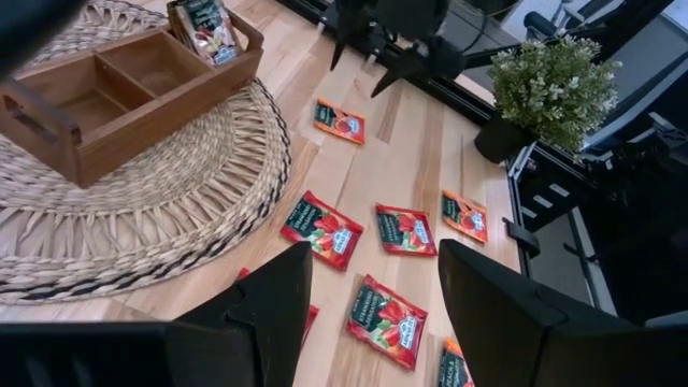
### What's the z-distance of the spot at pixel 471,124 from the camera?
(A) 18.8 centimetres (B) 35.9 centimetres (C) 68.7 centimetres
C

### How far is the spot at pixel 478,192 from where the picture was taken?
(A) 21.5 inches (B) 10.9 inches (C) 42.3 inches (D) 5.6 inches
A

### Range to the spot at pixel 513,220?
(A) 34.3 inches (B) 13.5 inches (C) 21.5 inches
C

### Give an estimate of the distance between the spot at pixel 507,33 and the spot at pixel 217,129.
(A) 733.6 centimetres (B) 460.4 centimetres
B

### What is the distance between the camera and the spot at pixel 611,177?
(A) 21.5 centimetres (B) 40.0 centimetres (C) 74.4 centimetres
C

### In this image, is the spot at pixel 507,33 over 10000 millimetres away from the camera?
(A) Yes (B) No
B

